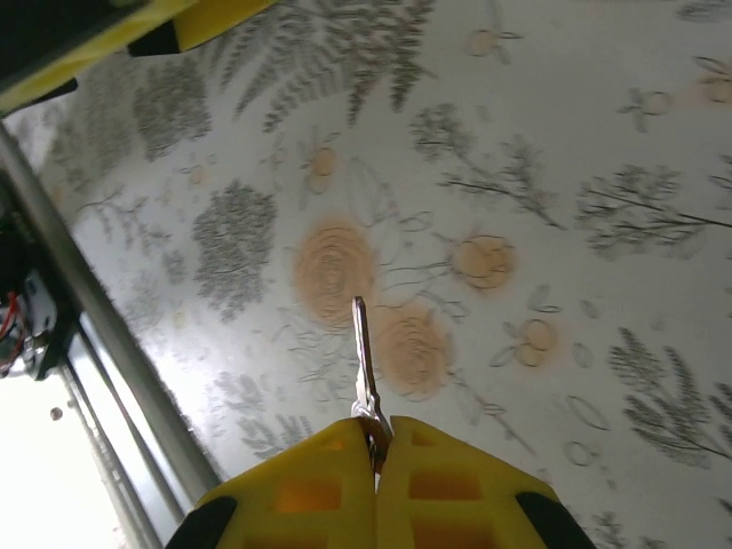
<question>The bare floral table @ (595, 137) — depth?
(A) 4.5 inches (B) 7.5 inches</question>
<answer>(A)</answer>
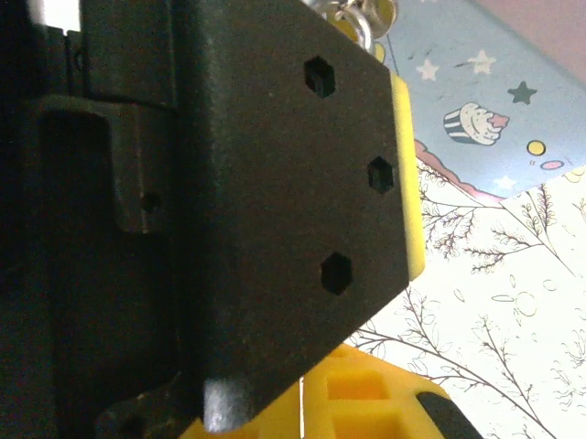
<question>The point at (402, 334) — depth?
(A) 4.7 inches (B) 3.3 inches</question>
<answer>(A)</answer>
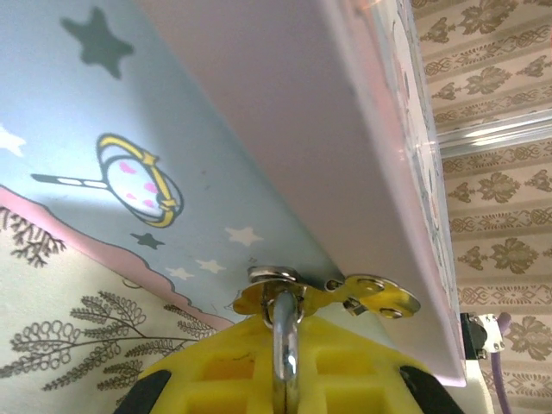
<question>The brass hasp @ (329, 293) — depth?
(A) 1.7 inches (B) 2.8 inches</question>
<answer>(B)</answer>
